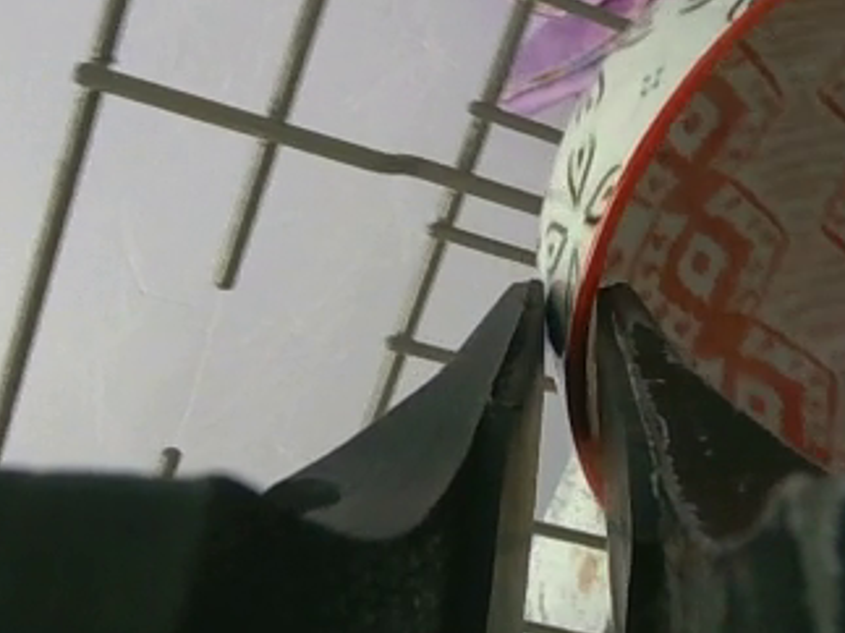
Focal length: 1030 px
How far do I need to slide sideways to line up with the top bowl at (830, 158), in meters? Tell me briefly.
Answer:
Something like 0.045 m to the right.
would 0.09 m of forward travel leave the gripper short of the top bowl
Answer:
No
